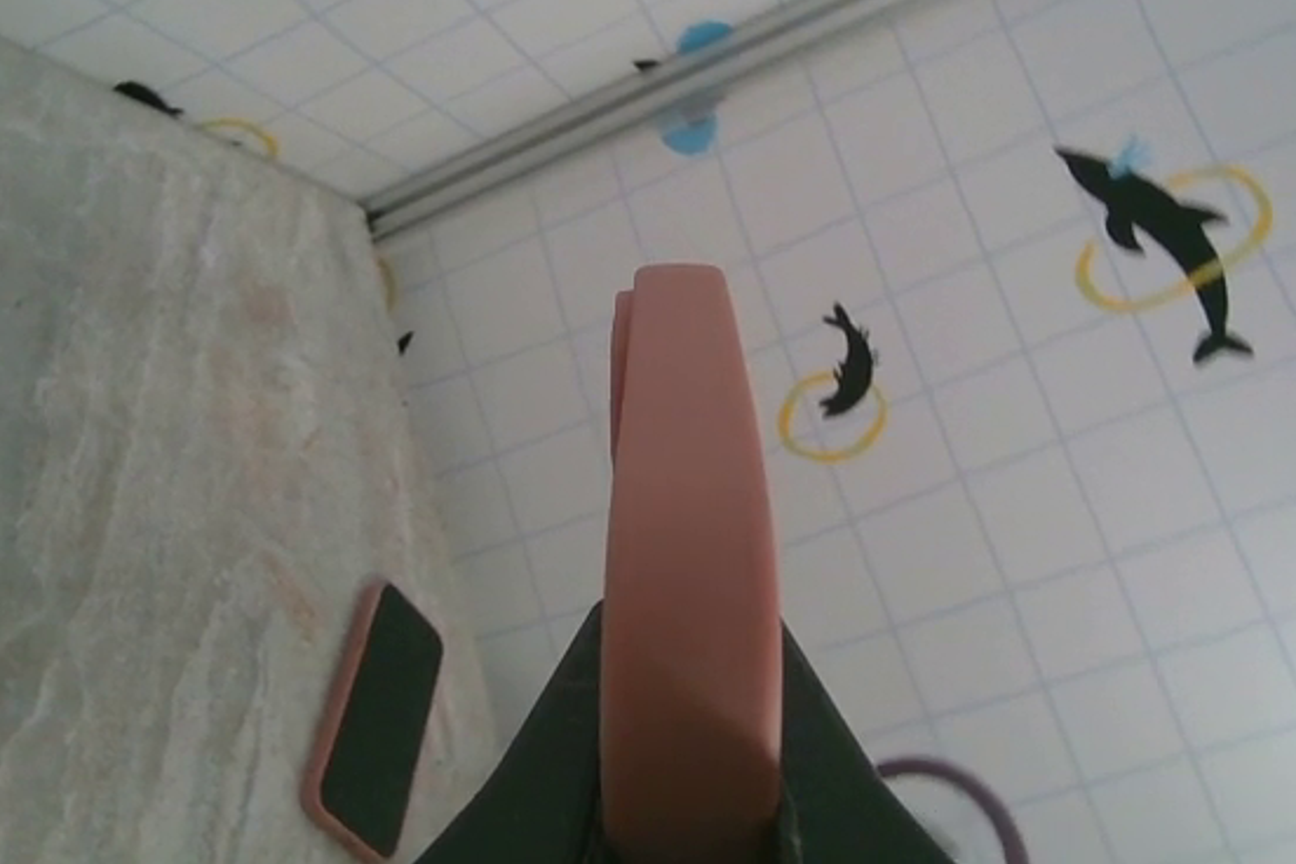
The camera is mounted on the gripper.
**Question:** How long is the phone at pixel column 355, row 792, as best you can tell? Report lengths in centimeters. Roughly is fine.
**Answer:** About 15 cm, I think.

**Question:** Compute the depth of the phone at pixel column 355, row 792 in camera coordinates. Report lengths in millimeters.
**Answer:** Somewhere near 480 mm.

